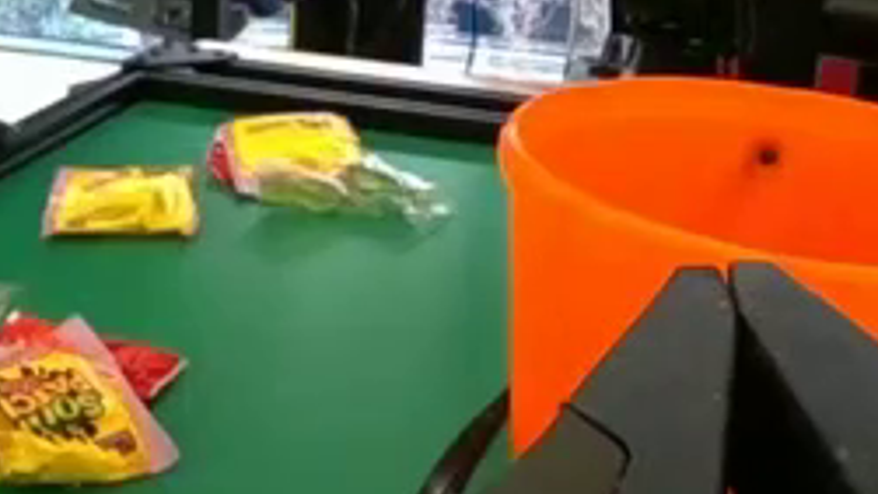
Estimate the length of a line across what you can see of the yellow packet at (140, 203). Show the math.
Actual span: about 7.1 cm
Edges: (50, 203), (194, 203)
Apparent span = 194 - 50 = 144 px
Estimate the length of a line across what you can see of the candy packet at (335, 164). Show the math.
Actual span: about 12.5 cm
Edges: (211, 148), (419, 175)
Apparent span = sqrt((419 - 211)^2 + (175 - 148)^2) = 210 px
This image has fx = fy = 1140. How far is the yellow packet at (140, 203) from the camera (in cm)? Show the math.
Depth = focal length * actual span / apparent span = 1140 * 7.1 / 144 = 56.2 cm
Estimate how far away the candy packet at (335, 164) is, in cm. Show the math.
Depth = focal length * actual span / apparent span = 1140 * 12.5 / 210 = 67.9 cm
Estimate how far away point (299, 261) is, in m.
0.563
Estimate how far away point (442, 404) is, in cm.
45.1
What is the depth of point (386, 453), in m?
0.416
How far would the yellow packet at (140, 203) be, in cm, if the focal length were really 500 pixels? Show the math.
Depth = focal length * actual span / apparent span = 500 * 7.1 / 144 = 24.7 cm
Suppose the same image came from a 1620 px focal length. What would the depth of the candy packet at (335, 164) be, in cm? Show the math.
Depth = focal length * actual span / apparent span = 1620 * 12.5 / 210 = 96.4 cm
